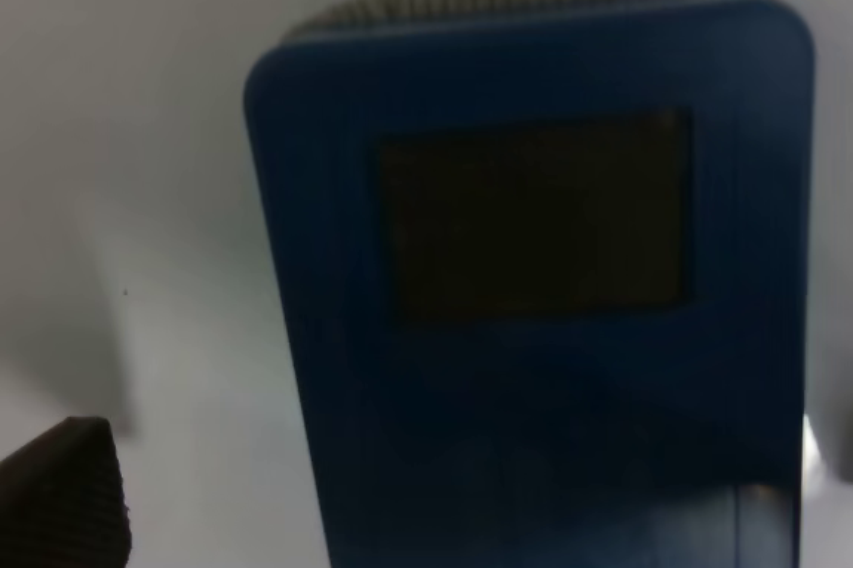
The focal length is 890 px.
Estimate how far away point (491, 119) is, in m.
0.09
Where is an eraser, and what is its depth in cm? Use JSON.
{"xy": [534, 332], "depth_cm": 9.5}
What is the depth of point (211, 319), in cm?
12.4
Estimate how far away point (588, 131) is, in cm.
8.8
